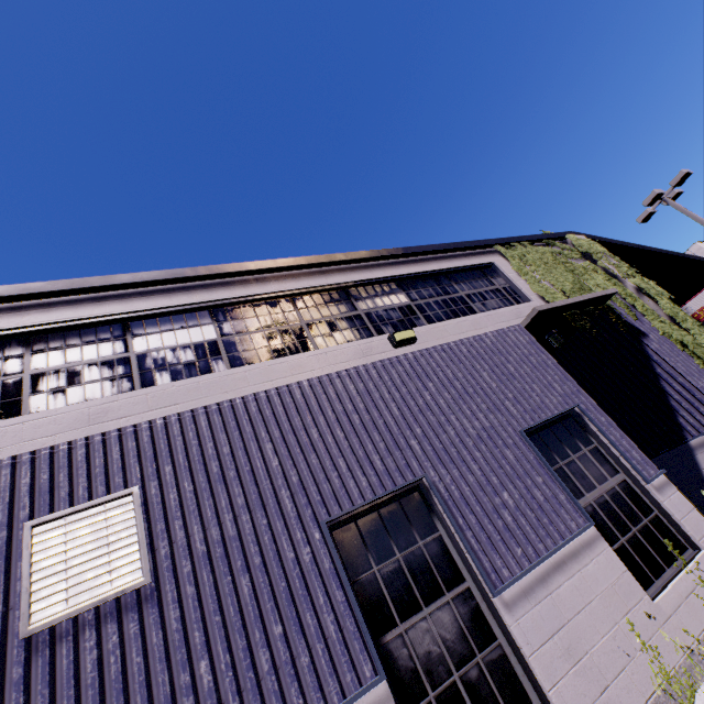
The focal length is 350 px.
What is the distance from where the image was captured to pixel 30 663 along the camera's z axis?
2957 millimetres

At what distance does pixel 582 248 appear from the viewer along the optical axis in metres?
10.3

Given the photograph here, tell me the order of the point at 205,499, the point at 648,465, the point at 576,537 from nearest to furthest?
the point at 205,499, the point at 576,537, the point at 648,465

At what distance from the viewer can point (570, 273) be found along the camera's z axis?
9367 millimetres

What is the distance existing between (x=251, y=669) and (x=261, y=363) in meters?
3.53

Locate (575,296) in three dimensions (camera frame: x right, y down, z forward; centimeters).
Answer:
(546, -135, 858)

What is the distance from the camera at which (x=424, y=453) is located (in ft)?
16.6

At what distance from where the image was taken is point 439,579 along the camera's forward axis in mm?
4203

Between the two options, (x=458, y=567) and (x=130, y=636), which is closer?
(x=130, y=636)

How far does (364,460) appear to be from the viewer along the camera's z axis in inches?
188

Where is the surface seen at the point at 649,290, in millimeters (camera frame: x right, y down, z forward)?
(7773, -1595, 9195)

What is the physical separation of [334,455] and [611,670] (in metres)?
3.83

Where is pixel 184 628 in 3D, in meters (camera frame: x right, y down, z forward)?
(-1.58, 2.60, 3.31)

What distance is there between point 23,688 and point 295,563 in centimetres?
232

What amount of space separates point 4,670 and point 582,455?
24.2ft

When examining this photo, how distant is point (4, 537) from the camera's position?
3.44 metres

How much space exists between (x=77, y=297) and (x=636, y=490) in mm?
9331

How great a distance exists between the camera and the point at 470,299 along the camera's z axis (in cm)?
798

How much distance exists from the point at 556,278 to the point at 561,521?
20.7 feet

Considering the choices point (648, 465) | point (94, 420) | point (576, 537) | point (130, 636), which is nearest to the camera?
point (130, 636)

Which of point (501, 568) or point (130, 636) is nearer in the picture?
point (130, 636)

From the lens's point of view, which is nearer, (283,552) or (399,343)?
(283,552)

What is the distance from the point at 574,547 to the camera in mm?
4676
